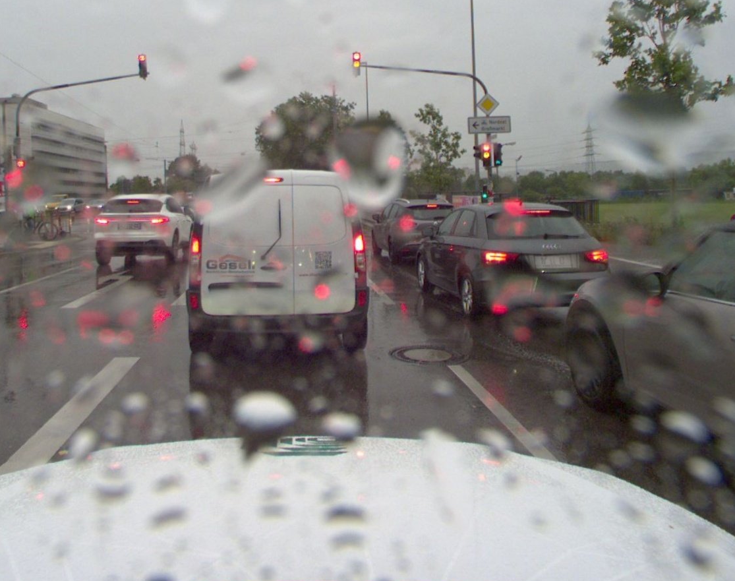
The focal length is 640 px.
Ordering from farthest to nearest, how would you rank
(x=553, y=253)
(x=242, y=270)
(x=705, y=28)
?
(x=705, y=28) > (x=553, y=253) > (x=242, y=270)

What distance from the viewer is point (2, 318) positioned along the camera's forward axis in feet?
71.0

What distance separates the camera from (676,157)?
1730cm

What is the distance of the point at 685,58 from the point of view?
54.1ft

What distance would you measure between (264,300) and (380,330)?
1091 millimetres

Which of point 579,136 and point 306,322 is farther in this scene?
point 579,136

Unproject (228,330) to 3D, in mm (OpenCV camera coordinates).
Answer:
(-1285, 351, 5788)

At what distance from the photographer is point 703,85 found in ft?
53.8

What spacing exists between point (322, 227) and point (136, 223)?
9206 millimetres

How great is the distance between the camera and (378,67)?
22.7 m

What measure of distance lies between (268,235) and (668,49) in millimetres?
15312

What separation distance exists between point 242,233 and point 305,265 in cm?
65

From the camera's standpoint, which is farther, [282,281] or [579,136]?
[579,136]

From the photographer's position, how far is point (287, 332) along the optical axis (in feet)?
19.2

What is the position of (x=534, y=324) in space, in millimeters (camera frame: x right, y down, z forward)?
(1827, 343, 7653)

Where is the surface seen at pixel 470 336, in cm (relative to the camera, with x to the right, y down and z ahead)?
(112, 48, 760)

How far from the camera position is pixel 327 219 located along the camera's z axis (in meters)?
5.92

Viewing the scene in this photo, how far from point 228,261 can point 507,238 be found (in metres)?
3.41

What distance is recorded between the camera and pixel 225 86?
217 inches

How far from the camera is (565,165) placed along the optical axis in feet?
75.6

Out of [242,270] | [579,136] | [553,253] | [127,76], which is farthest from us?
[579,136]

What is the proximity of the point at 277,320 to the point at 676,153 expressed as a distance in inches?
586

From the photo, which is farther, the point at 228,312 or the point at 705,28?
the point at 705,28
